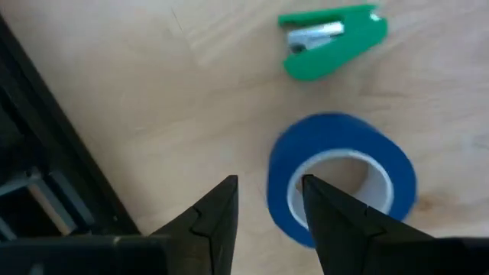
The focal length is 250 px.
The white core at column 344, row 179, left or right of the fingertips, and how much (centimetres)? Around 4.2 centimetres right.
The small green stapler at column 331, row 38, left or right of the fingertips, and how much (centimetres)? Around 2.2 centimetres right.
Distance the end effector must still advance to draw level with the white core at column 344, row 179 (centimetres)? The white core at column 344, row 179: 1.9 centimetres.
